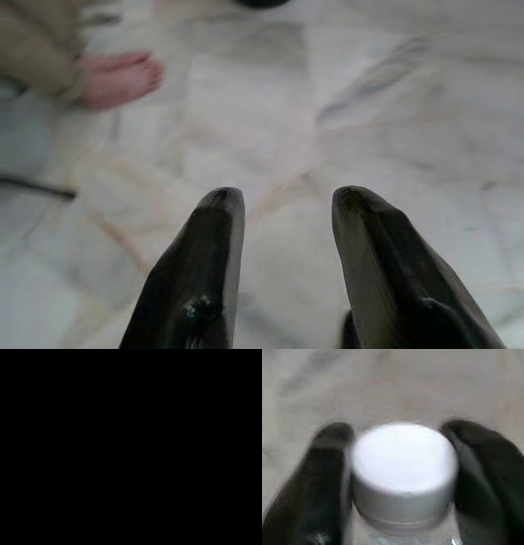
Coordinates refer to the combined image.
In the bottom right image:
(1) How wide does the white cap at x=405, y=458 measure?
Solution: Maybe 0.9 inches.
